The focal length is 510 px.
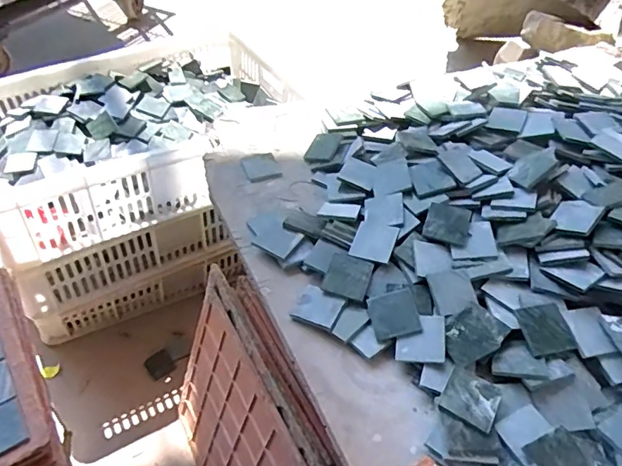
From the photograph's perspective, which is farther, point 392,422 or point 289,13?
point 289,13

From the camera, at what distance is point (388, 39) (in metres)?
2.058

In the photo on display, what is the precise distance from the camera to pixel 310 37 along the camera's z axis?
6.825 feet

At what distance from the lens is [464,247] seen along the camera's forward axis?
602 millimetres

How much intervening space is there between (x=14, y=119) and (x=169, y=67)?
1.005 ft

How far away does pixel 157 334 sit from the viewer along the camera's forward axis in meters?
1.093

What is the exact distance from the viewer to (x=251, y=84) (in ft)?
3.659

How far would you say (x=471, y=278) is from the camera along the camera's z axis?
58.2 centimetres

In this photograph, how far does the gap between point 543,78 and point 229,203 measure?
1.861ft

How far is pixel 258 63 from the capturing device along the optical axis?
1073 mm

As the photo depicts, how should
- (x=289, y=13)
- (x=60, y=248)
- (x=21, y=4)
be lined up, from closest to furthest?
(x=60, y=248), (x=21, y=4), (x=289, y=13)

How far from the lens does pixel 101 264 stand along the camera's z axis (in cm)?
89.1

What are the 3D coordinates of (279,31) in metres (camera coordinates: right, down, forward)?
(-0.132, -0.837, 2.071)

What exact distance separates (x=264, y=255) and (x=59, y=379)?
589mm

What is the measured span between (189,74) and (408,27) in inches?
52.10

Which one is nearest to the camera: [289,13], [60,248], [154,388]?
[60,248]

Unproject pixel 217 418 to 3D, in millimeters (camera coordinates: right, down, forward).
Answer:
(-149, 293, 818)

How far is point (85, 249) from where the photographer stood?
0.829 m

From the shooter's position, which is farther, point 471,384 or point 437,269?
point 437,269

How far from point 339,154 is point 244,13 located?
150.2 centimetres

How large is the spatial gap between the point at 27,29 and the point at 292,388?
3.914 feet

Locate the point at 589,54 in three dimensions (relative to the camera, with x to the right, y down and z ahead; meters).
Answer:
(0.595, -0.384, 1.097)
